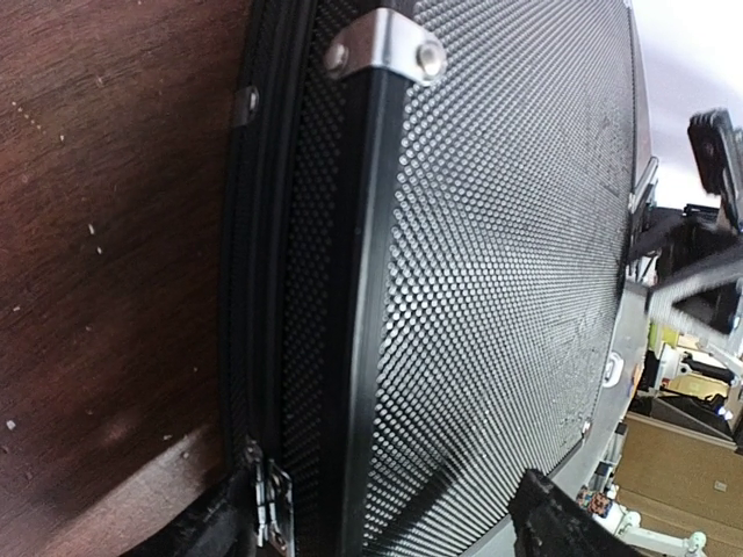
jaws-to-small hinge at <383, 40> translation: left by 1 millimeter; up by 101 millimeters; forward by 2 millimeters
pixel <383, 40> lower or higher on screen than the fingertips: higher
